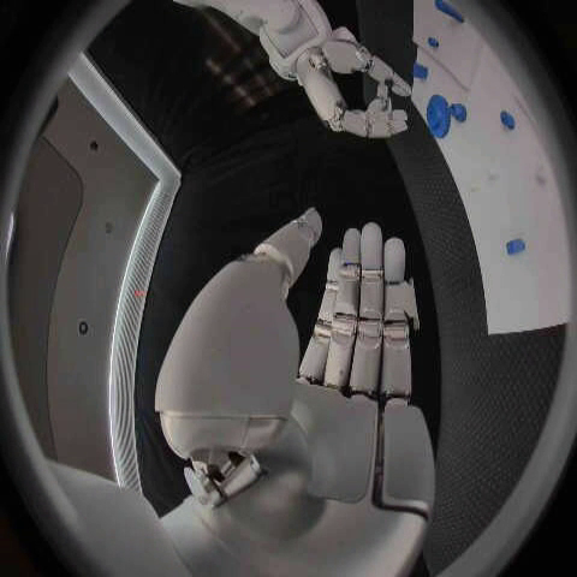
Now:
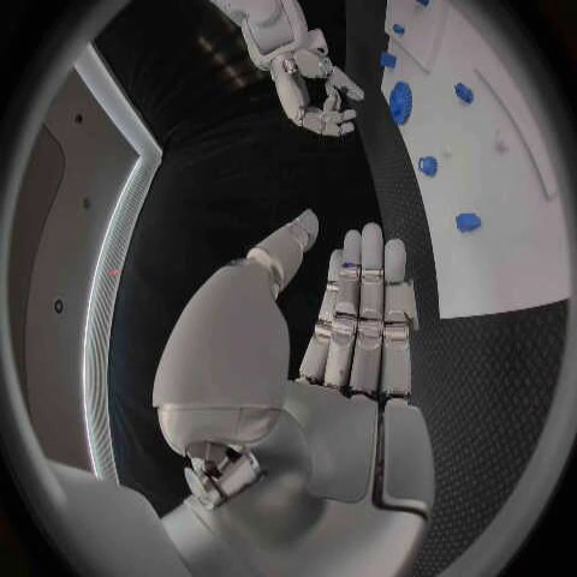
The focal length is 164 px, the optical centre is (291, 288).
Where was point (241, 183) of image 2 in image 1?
[264, 201]
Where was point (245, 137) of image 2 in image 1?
[264, 155]
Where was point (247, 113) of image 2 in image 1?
[263, 131]
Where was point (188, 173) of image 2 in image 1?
[208, 194]
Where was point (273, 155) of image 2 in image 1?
[294, 171]
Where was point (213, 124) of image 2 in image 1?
[230, 144]
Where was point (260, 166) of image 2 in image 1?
[282, 183]
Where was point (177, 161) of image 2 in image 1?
[196, 183]
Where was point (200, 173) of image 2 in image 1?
[221, 194]
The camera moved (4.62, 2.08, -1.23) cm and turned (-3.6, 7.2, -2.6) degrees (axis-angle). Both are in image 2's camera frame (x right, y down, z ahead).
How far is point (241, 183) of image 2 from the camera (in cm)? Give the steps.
In image 1: (264, 201)
Lens distortion: too large to triangulate
Estimated depth ≈ 86.8 cm
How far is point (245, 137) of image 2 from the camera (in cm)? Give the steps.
In image 1: (264, 155)
Lens distortion: too large to triangulate
Estimated depth ≈ 97.3 cm
